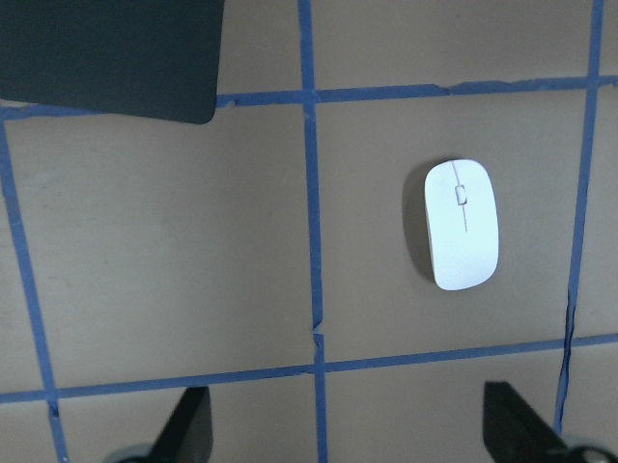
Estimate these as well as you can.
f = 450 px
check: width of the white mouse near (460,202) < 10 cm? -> Yes
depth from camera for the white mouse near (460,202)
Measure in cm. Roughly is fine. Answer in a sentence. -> Measured from the camera, the white mouse near (460,202) is 37 cm away.
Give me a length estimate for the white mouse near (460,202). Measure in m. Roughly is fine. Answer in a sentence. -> The longest side of the white mouse near (460,202) is approximately 0.11 m.
